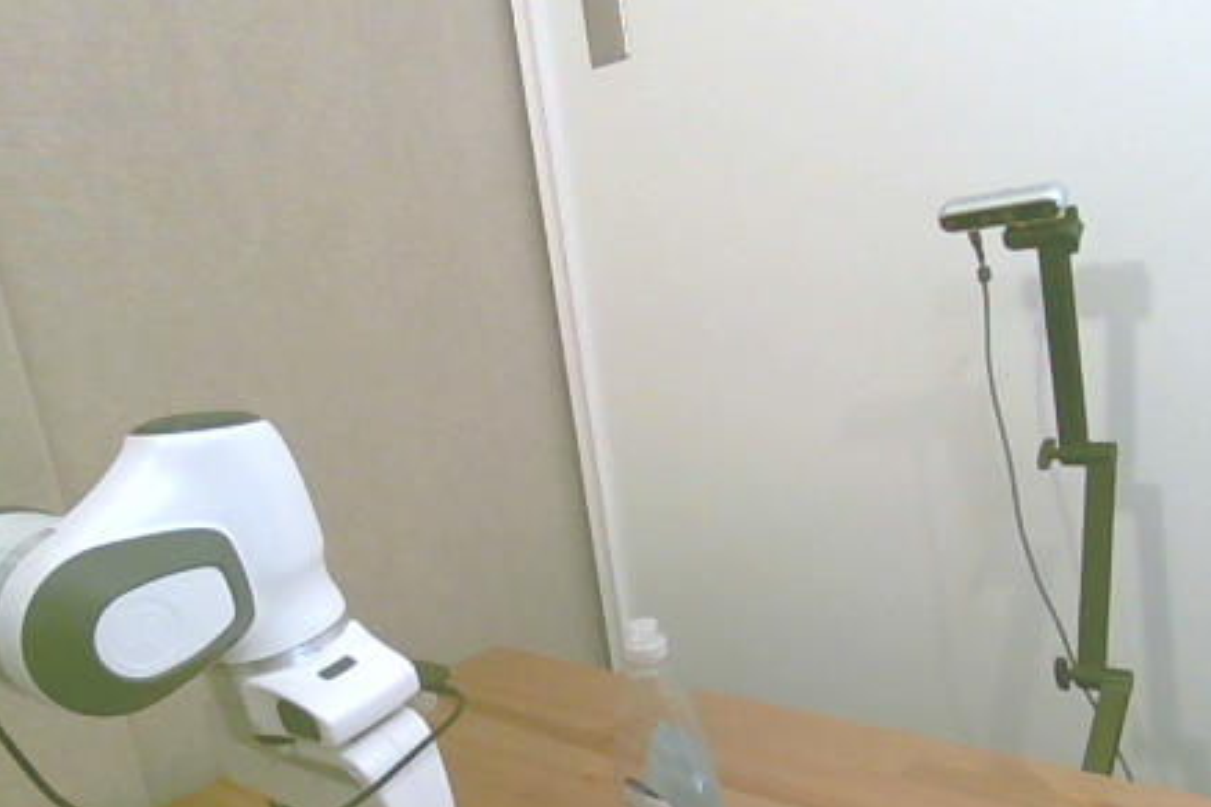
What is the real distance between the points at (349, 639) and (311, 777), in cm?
8.9
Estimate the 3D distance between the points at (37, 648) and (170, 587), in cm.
6.2
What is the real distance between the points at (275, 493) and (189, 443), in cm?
5.0
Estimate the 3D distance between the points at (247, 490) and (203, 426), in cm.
3.9
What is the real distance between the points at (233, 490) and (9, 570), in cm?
10.8
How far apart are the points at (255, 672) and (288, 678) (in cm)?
1.8
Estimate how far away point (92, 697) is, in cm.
51.4
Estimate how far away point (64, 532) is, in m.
0.53
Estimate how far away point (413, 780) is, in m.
0.60
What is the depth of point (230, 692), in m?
0.61
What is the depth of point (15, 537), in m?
0.55
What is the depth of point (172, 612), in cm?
52.9
